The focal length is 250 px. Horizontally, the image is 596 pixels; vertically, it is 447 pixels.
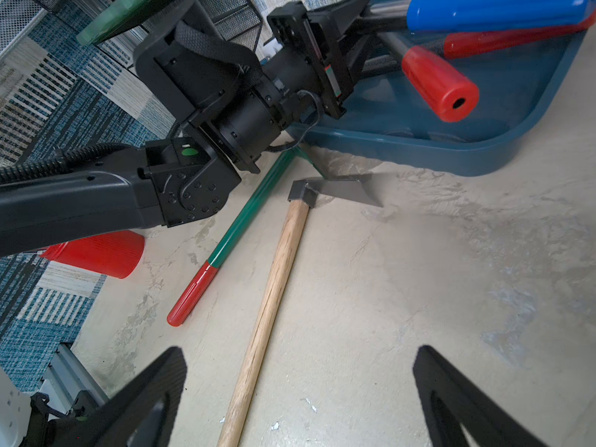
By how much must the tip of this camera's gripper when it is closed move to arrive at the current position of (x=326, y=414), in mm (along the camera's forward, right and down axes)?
(167, 28, 136)

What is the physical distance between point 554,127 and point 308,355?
1.140 ft

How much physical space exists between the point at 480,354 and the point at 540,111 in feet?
0.657

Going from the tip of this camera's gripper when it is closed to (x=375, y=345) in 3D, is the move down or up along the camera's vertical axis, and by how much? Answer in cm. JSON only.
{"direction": "down", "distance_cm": 6.9}

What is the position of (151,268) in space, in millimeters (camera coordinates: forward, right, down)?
(557, -326, 93)

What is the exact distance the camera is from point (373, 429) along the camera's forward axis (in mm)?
236

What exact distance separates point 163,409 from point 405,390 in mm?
227

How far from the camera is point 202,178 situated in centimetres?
22.1

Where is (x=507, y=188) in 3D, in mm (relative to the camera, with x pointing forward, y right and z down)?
(256, 215, -33)

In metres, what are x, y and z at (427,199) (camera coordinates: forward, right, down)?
(0.297, 0.153, -0.026)

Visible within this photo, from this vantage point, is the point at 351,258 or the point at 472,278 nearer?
the point at 472,278

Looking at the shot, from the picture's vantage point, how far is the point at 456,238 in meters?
0.264

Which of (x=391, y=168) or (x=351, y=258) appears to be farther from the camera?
(x=391, y=168)

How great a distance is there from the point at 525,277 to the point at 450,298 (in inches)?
2.47

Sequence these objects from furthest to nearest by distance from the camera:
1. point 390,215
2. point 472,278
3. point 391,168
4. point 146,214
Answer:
1. point 391,168
2. point 390,215
3. point 472,278
4. point 146,214

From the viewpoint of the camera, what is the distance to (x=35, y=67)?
0.571 meters

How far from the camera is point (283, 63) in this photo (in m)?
0.232

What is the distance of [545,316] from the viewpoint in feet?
0.675

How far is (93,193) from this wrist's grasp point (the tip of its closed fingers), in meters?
0.197

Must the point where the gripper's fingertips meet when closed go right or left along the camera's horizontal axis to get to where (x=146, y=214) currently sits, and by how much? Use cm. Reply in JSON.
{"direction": "left", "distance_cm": 13.2}

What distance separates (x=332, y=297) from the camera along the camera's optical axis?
0.311m

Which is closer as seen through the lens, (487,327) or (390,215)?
(487,327)

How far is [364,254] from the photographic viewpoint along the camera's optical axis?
0.311m

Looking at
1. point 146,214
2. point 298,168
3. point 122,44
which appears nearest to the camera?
point 146,214

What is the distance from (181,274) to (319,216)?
299 millimetres

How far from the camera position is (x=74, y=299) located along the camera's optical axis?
654 mm

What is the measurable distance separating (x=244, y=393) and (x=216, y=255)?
0.655 ft
